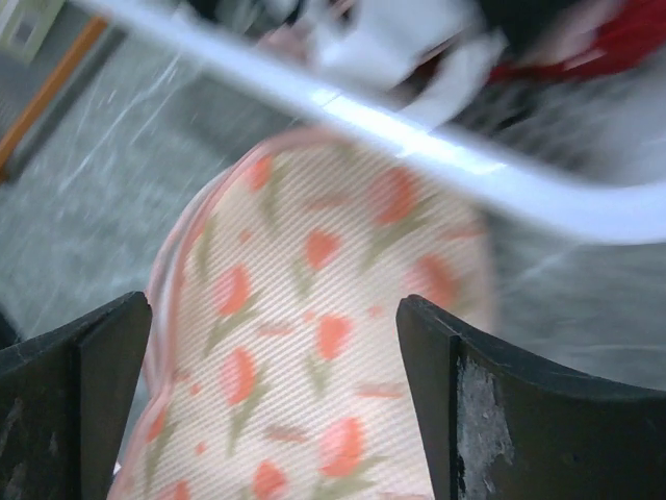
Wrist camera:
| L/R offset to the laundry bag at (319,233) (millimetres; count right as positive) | 20 |
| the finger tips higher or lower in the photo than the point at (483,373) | higher |
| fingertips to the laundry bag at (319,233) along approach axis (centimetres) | 6 |
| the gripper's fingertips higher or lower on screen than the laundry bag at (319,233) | lower |
